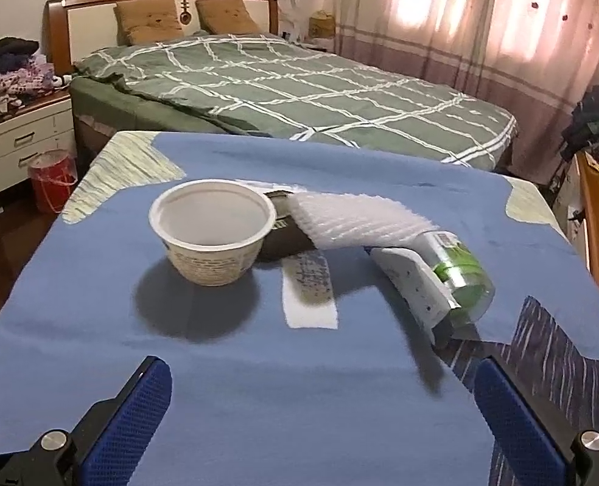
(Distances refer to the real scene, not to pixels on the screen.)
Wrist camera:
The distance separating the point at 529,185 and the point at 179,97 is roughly 122.2 cm.
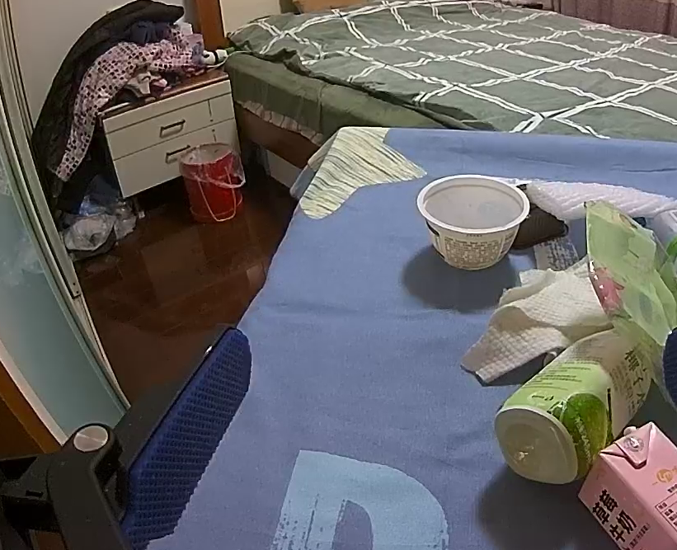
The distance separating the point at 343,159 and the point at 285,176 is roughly 147.4 cm.
